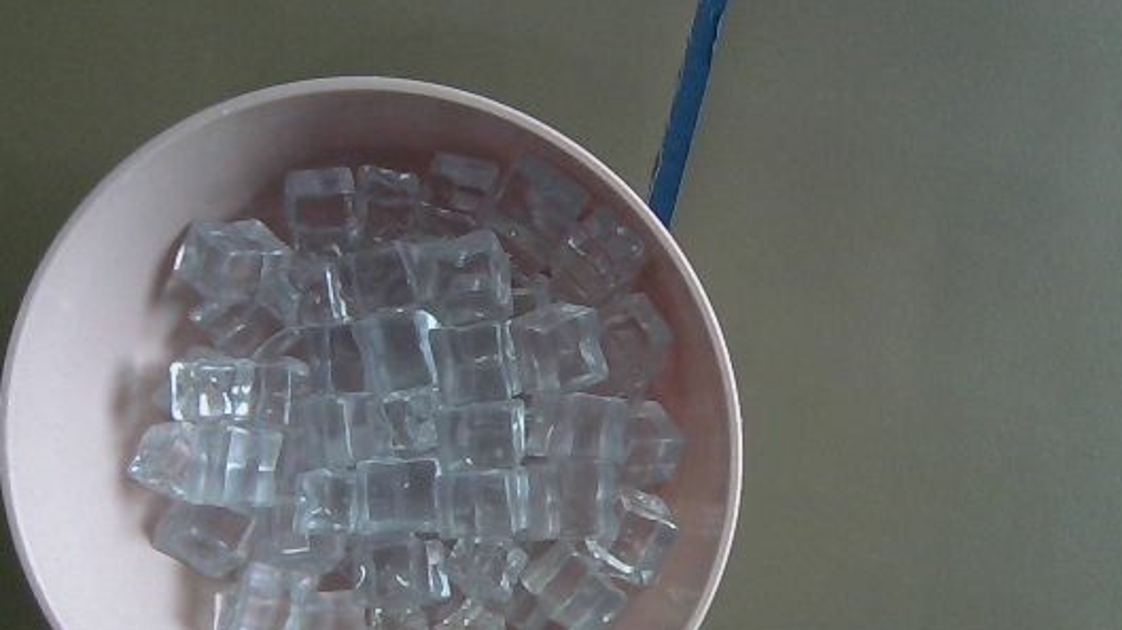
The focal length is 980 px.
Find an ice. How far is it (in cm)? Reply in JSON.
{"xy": [200, 535], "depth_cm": 30.9}
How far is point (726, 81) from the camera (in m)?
0.352
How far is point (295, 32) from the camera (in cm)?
35.1
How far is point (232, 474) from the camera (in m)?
0.303
